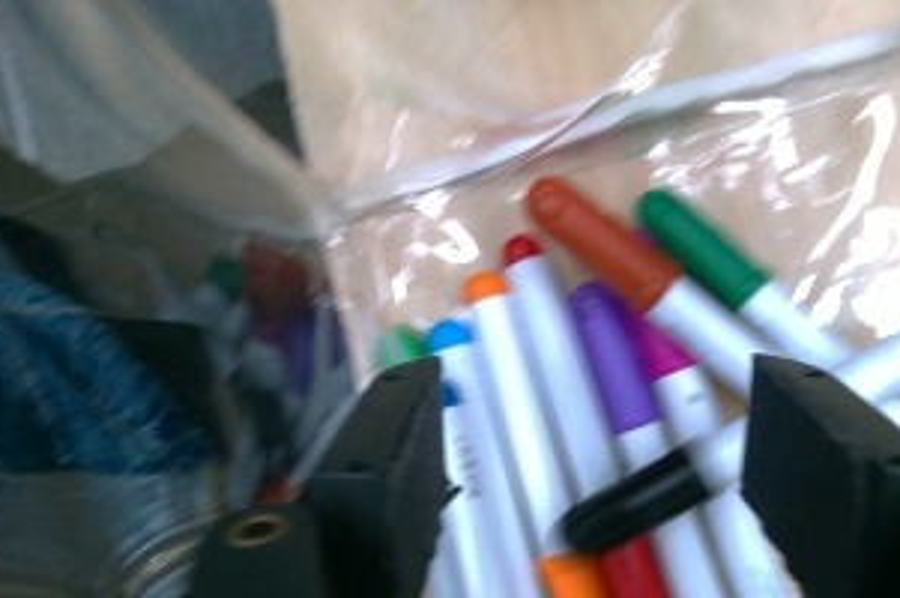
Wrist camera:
> The orange-red cap located at 632,264 — real length (cm)?
5 centimeters
> depth from camera for the orange-red cap located at 632,264
Use cm.
18 centimeters
> 3 centimeters of clearance, enough for the orange-red cap located at 632,264? Write 1 for yes and 0 for no.
1
